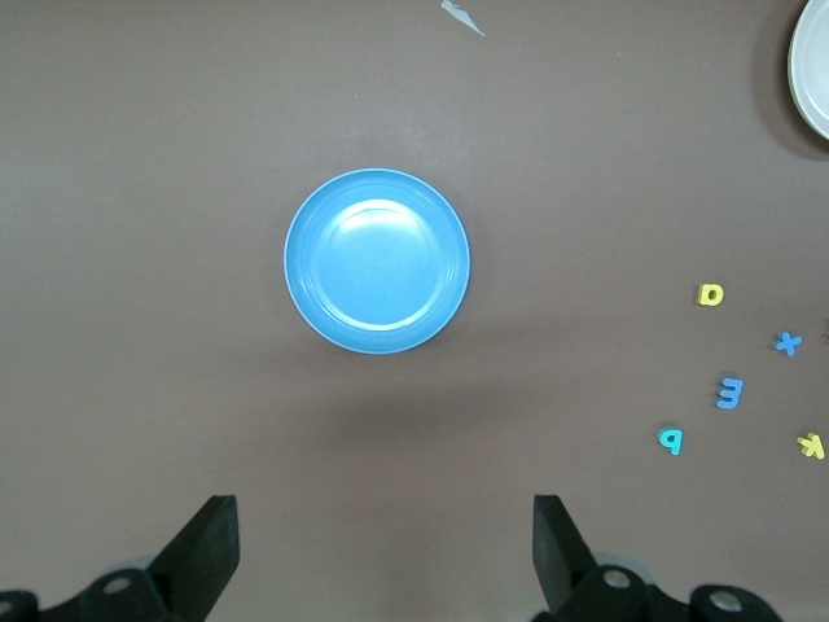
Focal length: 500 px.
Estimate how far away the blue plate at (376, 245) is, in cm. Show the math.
True span ≈ 19.9 cm
Edge pixels: (310, 195), (442, 327)
Span in the image = √((442 - 310)² + (327 - 195)²) = 187 px
Depth = focal length · true span / span in the image = 500 · 19.9 / 187 = 53.2 cm
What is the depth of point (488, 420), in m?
0.59
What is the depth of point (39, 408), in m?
0.58
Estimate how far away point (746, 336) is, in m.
0.58
